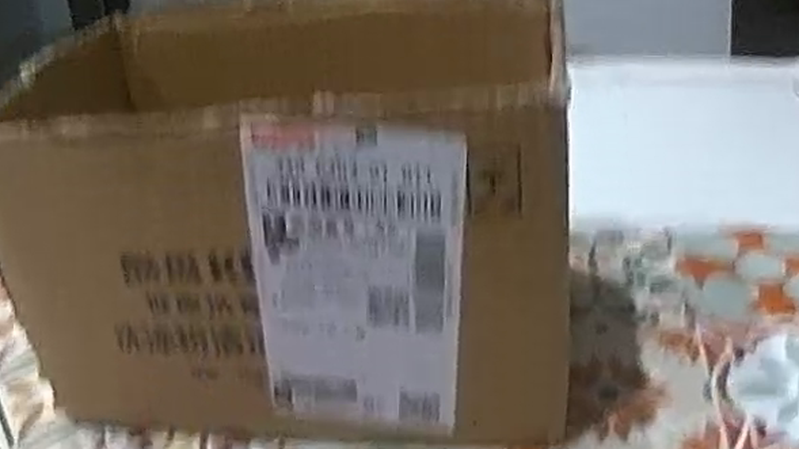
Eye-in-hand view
Exceeds 0.03 metres in width: the white shipping label? (yes/no) yes
Please estimate how far the box at pixel 278,213 lies from the white shipping label at pixel 353,213. Give it in m. Leave out the unit. 0.026
